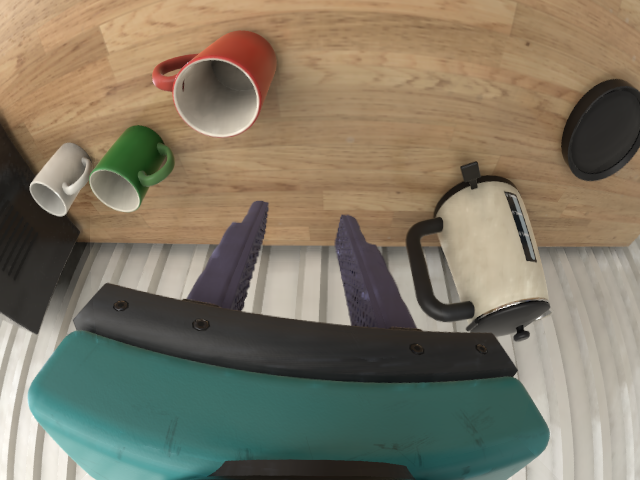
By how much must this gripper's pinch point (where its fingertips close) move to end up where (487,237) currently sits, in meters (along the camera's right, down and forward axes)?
(0.228, 0.008, 0.128)

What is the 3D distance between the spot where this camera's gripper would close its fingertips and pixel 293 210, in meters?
0.263

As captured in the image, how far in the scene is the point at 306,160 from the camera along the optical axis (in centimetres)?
38.3

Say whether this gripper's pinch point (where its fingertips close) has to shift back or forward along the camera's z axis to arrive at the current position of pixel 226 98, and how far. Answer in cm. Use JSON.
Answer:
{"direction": "forward", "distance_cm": 6.9}

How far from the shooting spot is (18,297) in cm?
32.8

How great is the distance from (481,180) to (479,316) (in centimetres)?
19.3

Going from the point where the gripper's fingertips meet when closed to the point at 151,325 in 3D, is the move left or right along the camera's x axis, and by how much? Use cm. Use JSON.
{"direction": "left", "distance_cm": 3.0}

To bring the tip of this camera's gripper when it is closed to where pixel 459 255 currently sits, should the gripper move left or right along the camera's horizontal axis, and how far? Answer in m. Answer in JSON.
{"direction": "right", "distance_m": 0.202}

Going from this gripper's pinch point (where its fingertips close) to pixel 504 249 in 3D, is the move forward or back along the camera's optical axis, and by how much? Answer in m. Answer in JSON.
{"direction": "forward", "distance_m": 0.109}

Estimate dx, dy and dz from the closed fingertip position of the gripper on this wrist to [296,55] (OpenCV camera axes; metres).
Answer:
(-0.012, -0.182, 0.057)

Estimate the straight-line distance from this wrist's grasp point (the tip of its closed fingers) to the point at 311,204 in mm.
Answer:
250

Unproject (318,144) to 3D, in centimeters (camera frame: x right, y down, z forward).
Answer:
(-0.2, -12.2, 36.1)

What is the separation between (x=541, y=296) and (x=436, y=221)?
188 millimetres

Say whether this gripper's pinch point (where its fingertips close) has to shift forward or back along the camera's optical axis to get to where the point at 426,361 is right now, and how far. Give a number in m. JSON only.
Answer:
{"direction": "back", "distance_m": 0.136}

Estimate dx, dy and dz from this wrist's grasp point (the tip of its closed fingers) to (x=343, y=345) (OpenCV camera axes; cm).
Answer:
(1.8, 3.9, -13.5)

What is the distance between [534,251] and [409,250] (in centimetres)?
17.7

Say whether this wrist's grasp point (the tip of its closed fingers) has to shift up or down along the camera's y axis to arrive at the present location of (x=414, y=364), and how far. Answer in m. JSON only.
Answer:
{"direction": "down", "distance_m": 0.044}

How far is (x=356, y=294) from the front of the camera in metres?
0.133

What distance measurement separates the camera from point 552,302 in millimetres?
469

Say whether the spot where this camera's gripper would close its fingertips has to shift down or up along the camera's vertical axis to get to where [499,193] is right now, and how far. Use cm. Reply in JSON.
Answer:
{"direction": "up", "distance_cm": 5.4}
